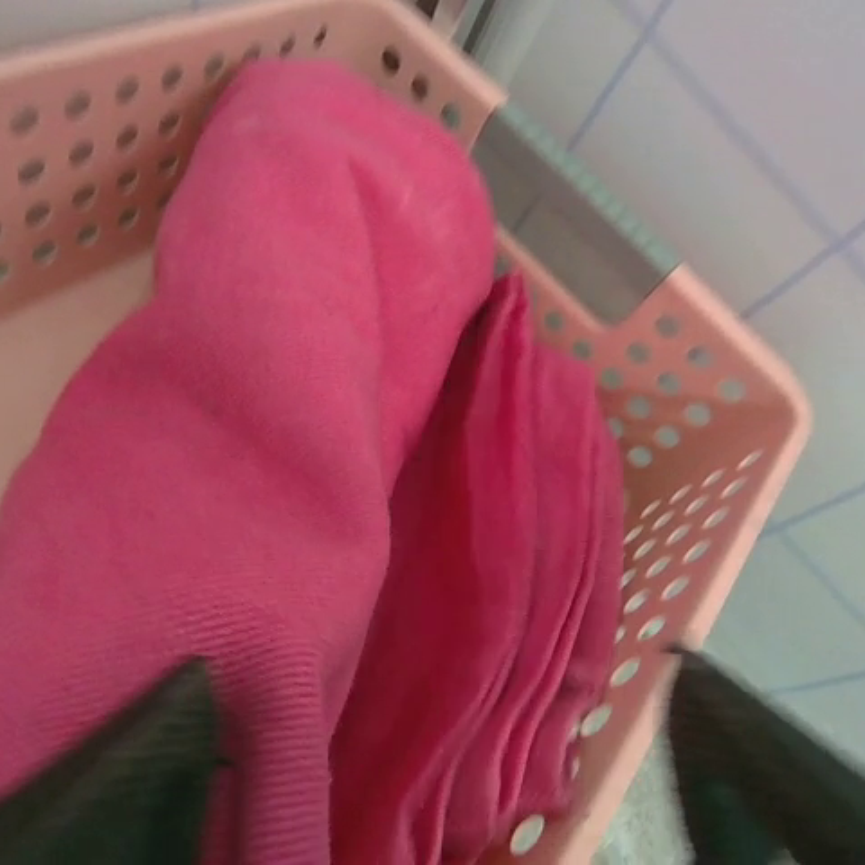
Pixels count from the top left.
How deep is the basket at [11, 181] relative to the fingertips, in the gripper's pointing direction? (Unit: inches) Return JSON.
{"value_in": 5.0}
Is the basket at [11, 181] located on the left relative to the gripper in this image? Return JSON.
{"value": true}
